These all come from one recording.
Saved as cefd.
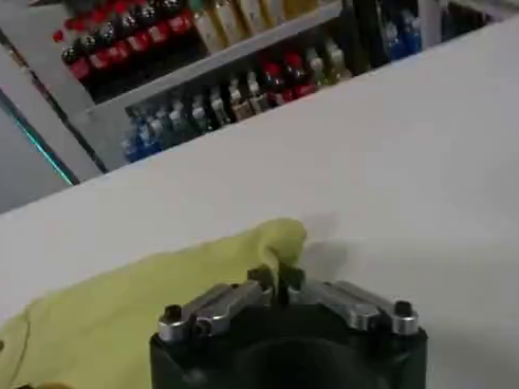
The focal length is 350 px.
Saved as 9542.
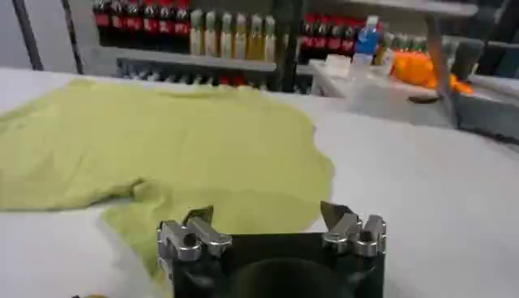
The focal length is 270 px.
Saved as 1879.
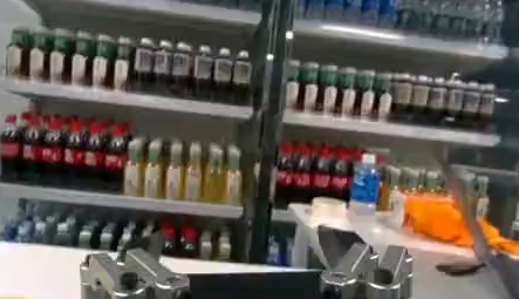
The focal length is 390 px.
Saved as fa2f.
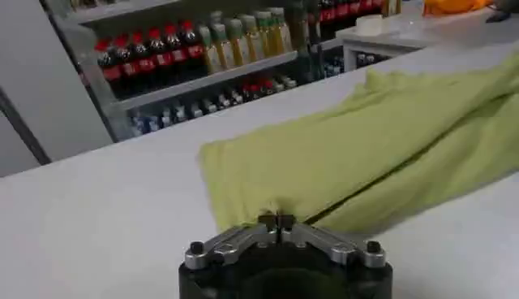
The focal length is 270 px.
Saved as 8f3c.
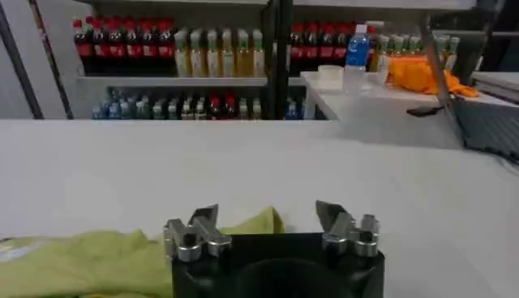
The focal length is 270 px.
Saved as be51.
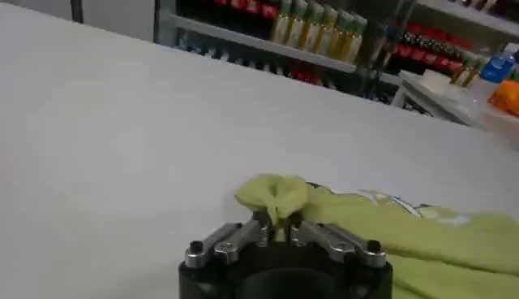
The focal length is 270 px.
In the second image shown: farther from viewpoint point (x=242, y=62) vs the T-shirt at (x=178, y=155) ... point (x=242, y=62)
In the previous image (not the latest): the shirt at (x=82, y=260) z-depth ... 270mm
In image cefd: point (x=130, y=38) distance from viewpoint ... 1089mm
